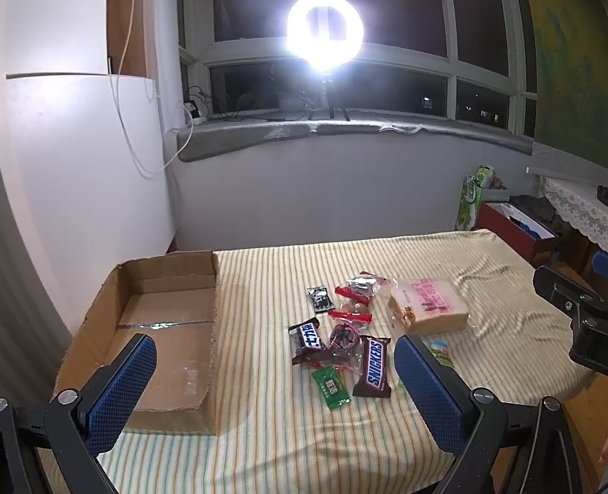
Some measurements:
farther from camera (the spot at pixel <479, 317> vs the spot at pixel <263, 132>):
spot at pixel <263, 132>
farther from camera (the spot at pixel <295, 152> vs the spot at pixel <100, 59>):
spot at pixel <295, 152>
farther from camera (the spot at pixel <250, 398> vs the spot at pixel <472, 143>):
spot at pixel <472, 143>
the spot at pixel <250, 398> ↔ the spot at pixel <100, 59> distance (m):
0.632
